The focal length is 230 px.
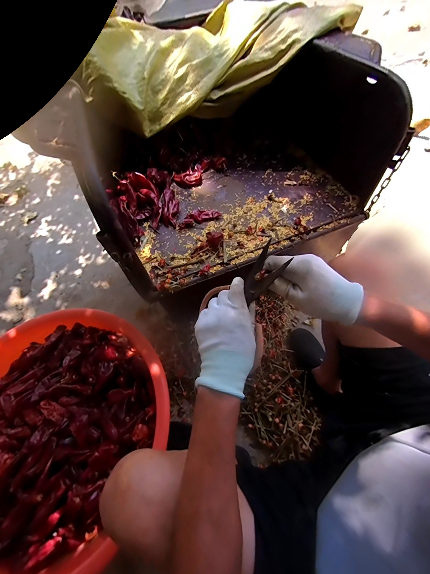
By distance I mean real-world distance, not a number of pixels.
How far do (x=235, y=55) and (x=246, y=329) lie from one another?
682 millimetres

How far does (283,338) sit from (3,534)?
80.1 cm

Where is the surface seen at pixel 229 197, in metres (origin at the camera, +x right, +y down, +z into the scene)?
(0.039, -0.232, 0.605)

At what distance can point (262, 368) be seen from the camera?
0.693 metres

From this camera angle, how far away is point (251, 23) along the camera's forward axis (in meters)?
0.601

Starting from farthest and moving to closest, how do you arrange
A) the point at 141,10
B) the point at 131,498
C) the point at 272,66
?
the point at 141,10
the point at 272,66
the point at 131,498

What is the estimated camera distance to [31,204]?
4.254 ft

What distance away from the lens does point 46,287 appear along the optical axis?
0.994 meters

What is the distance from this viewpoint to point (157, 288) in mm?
464

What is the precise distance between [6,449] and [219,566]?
0.585 m

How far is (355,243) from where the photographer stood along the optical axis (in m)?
1.225

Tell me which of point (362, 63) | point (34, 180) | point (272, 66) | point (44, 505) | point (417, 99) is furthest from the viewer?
point (417, 99)

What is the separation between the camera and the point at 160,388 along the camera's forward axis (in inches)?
22.37

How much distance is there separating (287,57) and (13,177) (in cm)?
166.7

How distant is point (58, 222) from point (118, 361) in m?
0.965

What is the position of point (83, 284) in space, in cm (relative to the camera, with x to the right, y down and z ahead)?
(-56.5, -0.9, 99.3)

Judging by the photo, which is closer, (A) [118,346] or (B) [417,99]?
(A) [118,346]

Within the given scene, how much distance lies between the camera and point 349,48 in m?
0.462

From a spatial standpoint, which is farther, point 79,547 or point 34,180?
point 34,180

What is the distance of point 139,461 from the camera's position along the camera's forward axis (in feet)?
0.984

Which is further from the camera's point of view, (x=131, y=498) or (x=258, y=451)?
(x=258, y=451)

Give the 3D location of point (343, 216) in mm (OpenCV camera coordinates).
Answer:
(296, -161, 533)

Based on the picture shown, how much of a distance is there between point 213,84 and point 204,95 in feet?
0.121
